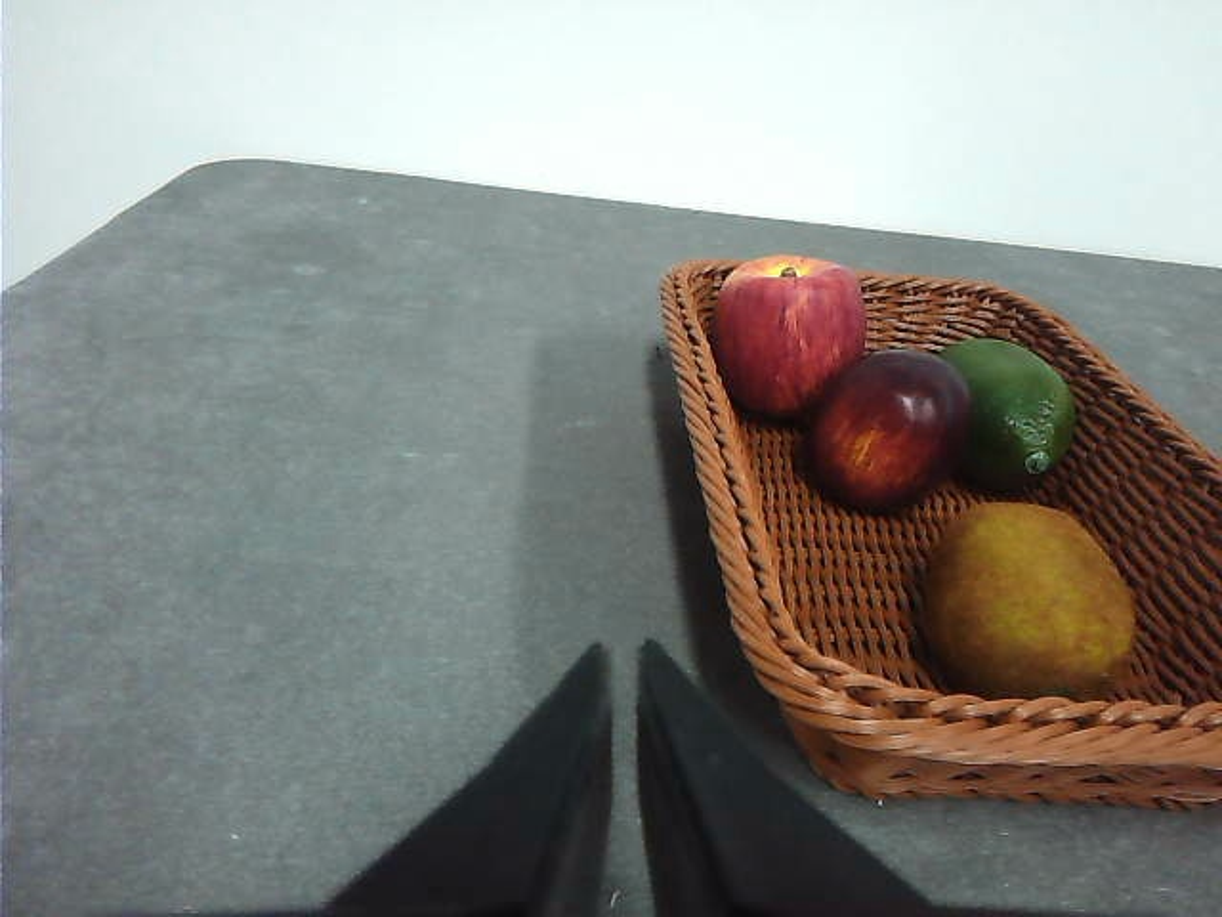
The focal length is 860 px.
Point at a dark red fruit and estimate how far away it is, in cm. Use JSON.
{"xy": [888, 423], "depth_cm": 32.5}
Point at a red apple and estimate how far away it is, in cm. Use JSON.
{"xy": [787, 329], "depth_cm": 36.7}
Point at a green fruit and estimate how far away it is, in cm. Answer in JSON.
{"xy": [1012, 407], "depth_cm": 35.2}
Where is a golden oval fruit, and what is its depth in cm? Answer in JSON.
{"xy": [1028, 598], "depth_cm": 25.2}
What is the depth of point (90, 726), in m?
0.237
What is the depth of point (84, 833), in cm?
21.1
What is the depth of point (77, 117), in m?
0.657
